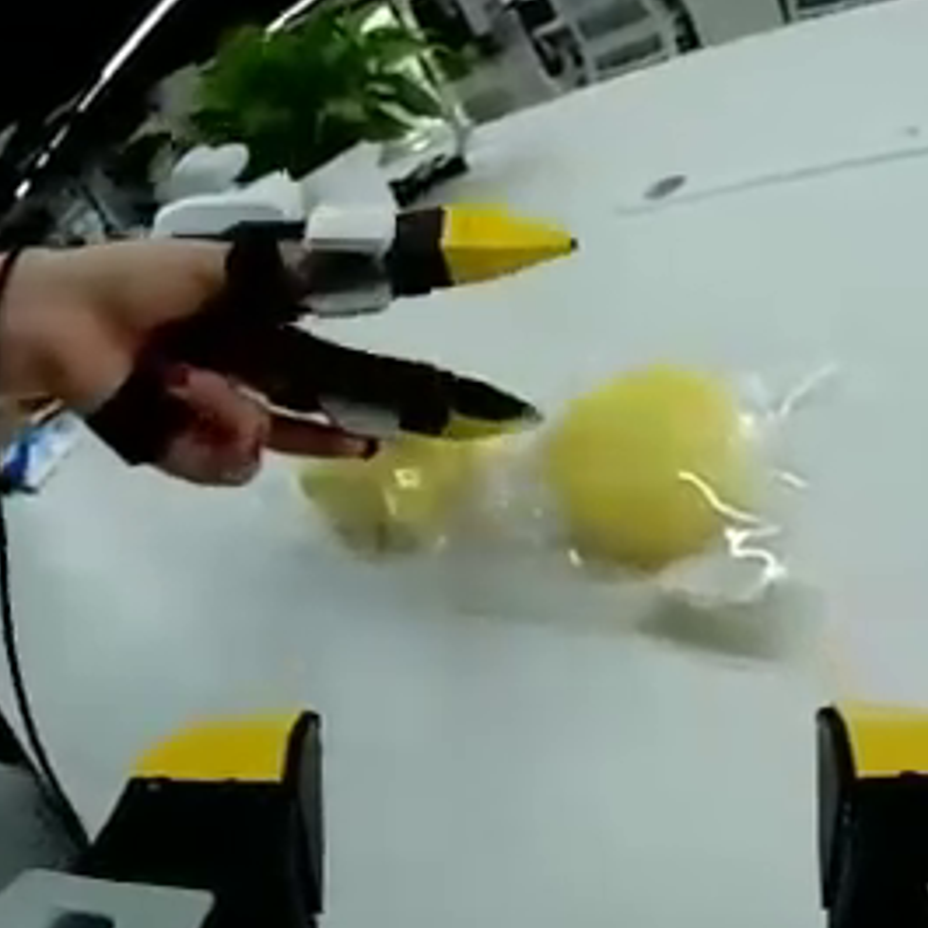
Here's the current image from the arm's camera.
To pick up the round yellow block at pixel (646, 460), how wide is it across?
2.8 in
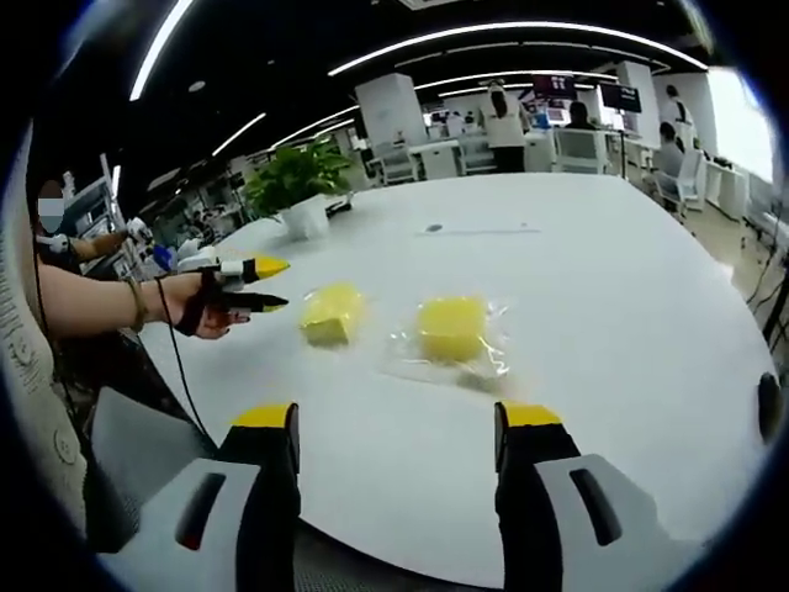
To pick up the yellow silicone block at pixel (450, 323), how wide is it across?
2.9 in
